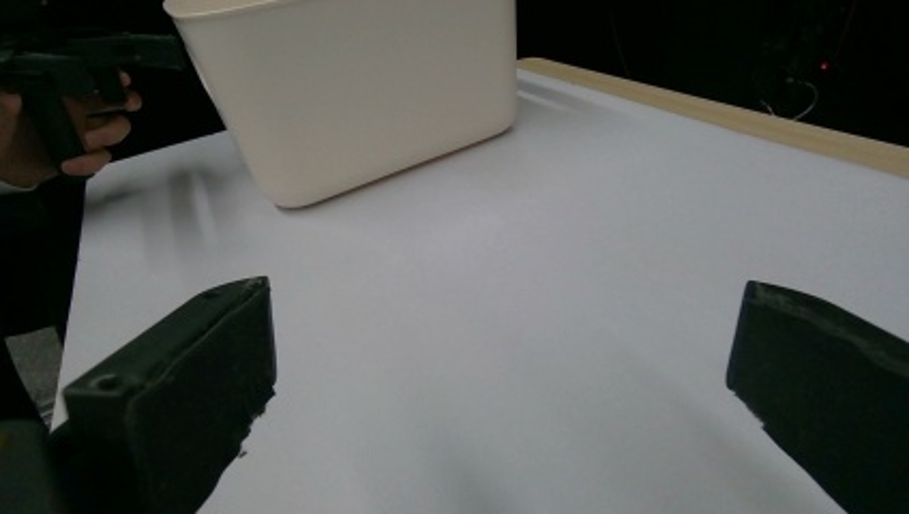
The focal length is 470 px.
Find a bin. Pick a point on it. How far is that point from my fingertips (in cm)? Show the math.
Where the fingertips would meet: pixel (490, 284), depth ≈ 11.2 cm
Bin: pixel (354, 97), depth ≈ 34.3 cm
Forward = object depth − fingertip depth = 34.3 − 11.2 = 23.1 cm
Right of the fingertips ≈ -8.2 cm
Down from the fingertips ≈ -12.4 cm
Total distance = √(forward² + right² + down²) = √(23.1² + (-8.2)² + (-12.4)²) = 27.5 cm
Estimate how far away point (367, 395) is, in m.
0.22
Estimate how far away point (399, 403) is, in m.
0.21
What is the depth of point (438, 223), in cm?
33.5
